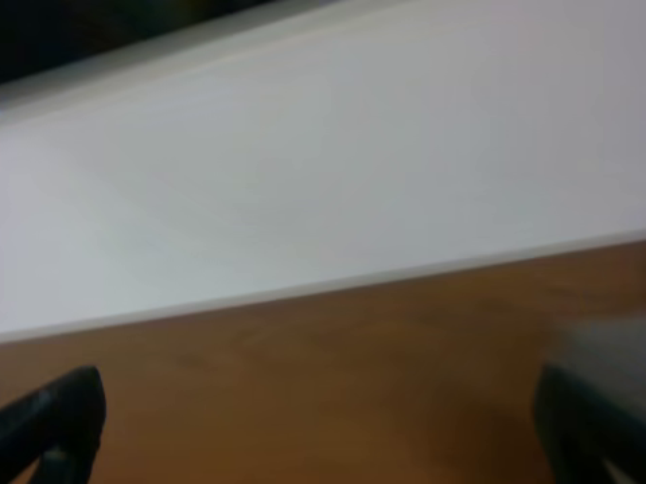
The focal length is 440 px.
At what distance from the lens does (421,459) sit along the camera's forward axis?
410mm

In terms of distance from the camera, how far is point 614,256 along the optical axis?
1.793 feet

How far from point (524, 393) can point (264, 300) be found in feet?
1.196

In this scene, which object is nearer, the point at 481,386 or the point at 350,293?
the point at 481,386

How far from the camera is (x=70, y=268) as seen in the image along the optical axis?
657 millimetres

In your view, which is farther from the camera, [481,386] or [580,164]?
[580,164]

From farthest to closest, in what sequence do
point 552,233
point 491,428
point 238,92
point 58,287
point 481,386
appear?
point 58,287 > point 552,233 > point 238,92 > point 481,386 > point 491,428

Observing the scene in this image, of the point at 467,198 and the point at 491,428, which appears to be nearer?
the point at 491,428

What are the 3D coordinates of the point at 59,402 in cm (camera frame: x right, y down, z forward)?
(-4.9, 3.0, 8.1)

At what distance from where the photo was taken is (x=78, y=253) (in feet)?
2.095

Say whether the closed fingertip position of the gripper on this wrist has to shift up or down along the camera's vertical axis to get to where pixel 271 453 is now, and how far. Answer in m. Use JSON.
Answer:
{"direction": "down", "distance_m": 0.186}

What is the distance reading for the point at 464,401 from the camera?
0.446 meters

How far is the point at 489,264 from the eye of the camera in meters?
0.593

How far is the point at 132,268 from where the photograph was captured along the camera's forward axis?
64.8cm

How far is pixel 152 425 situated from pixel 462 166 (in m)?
0.484

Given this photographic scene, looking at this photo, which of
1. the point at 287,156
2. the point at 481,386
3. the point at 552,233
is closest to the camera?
the point at 481,386

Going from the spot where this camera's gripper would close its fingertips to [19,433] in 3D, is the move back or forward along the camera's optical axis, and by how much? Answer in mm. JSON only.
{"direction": "back", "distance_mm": 25}

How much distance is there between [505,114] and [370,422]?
1.194 ft

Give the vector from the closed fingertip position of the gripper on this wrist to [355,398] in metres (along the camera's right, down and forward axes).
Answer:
(0.038, 0.137, 0.385)

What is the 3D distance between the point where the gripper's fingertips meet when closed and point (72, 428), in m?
0.049

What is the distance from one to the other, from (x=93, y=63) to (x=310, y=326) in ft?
1.391

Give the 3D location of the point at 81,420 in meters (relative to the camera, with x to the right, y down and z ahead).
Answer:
(-0.049, 0.036, 0.088)

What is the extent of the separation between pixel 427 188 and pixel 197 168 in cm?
28.9

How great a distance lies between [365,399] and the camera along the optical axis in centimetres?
47.5

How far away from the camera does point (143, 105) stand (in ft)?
1.656

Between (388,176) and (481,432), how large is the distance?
0.296 metres

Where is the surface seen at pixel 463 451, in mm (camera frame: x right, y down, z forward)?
(131, 195, 407)
